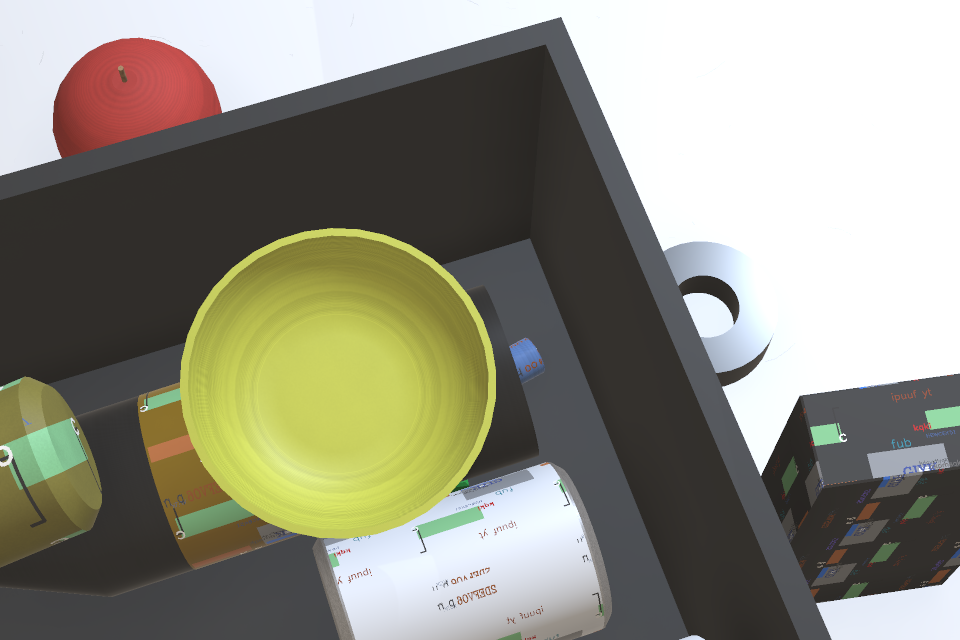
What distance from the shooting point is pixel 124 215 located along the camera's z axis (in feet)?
2.246

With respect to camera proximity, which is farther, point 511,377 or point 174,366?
point 174,366

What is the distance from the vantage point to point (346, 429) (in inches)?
26.44

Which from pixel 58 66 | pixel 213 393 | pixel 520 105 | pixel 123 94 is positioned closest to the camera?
pixel 213 393

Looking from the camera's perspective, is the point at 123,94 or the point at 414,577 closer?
the point at 414,577

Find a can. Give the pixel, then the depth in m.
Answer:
(475, 567), 0.684 m

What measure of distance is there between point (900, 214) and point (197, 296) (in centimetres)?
34.4

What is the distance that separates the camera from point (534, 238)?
81.8 cm

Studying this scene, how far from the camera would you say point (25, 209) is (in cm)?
65.6

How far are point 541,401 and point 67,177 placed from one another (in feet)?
0.826

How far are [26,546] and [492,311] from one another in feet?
0.667

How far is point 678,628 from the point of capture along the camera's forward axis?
0.749 meters

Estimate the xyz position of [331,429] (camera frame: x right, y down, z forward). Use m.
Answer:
(-0.058, 0.043, 0.671)

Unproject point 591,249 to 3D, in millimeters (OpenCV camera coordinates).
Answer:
(46, -29, 707)

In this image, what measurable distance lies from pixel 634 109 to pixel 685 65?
3.8 centimetres

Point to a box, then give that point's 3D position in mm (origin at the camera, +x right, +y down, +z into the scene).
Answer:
[871,487], at (140, 60, 609)

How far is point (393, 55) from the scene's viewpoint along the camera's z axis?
0.875 meters

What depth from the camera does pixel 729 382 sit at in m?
0.798

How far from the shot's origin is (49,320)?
0.741 meters
